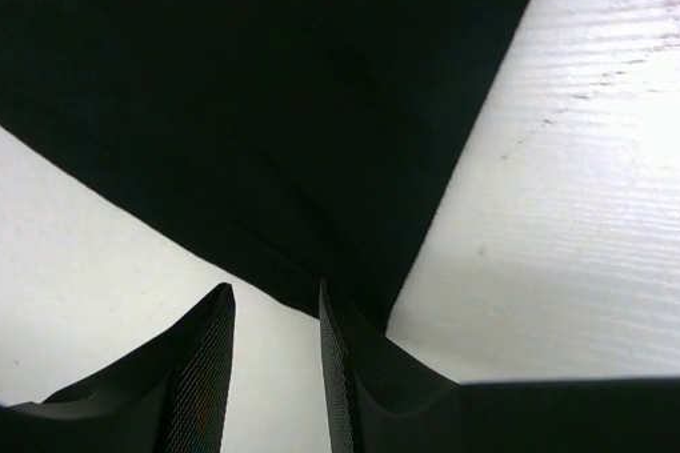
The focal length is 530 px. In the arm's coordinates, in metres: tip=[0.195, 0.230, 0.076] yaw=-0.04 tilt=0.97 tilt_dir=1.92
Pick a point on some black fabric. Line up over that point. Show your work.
Black fabric: at (262, 73)
Going straight down, the gripper lands at: (357, 273)
Error right in the picture: about -0.039 m
Error up in the picture: about 0.080 m
Picture right, in the arm's axes = (cos(yaw), sin(yaw)) = (cos(-0.04), sin(-0.04)) = (0.999, -0.040)
Picture up, in the arm's axes = (-sin(yaw), cos(yaw)) = (0.040, 0.999)
Move = error right * picture right + error up * picture up = -0.039 * (0.999, -0.040) + 0.080 * (0.040, 0.999) = (-0.036, 0.081) m
Target = tip + move = (0.195, 0.230) + (-0.036, 0.081) = (0.159, 0.311) m
Length of the move = sqrt((-0.036)^2 + 0.081^2) = 0.089 m
Already lined up (within 0.02 m)? 0.089 >= 0.02, so no
